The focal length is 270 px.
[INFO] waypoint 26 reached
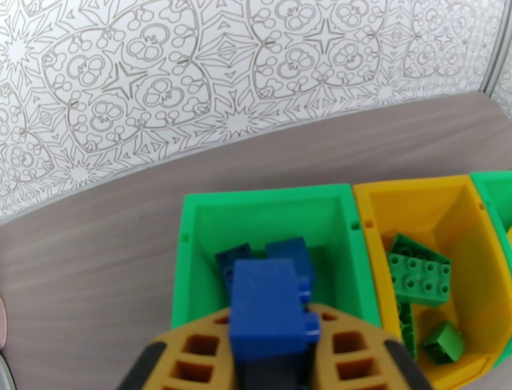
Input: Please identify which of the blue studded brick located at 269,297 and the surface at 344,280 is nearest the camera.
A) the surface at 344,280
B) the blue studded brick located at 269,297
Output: B) the blue studded brick located at 269,297
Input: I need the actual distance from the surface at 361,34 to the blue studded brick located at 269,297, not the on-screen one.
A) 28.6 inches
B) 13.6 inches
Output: B) 13.6 inches
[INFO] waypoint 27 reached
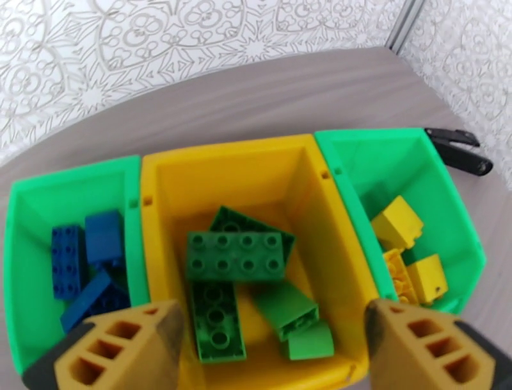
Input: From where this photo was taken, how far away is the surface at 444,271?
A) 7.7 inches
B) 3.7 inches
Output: A) 7.7 inches
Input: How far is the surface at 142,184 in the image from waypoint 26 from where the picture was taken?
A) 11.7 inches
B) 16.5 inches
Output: A) 11.7 inches
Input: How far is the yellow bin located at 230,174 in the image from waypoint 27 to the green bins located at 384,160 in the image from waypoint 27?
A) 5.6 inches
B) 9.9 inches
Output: A) 5.6 inches
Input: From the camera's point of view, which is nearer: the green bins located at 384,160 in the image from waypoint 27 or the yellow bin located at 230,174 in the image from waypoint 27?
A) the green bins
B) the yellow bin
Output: B) the yellow bin
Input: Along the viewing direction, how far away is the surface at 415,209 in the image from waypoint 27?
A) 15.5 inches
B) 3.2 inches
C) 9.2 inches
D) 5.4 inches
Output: C) 9.2 inches
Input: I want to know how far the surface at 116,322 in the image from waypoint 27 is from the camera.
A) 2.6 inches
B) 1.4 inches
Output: A) 2.6 inches
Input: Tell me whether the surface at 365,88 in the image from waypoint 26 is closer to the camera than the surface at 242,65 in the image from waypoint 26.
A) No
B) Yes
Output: A) No
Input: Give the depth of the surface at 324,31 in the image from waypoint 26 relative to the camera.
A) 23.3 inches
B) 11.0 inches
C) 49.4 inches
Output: B) 11.0 inches
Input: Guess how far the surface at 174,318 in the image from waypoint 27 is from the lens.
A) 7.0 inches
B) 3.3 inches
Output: B) 3.3 inches
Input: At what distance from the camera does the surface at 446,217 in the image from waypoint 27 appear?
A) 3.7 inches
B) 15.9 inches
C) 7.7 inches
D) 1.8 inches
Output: C) 7.7 inches
